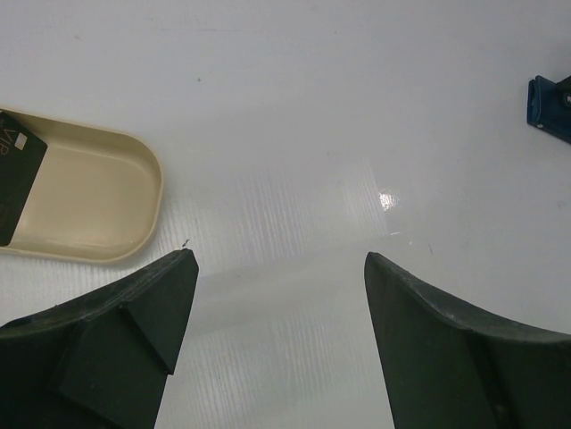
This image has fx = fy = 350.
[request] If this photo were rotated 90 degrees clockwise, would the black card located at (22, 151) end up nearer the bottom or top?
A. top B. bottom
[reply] A
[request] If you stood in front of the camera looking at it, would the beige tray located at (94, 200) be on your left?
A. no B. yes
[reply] A
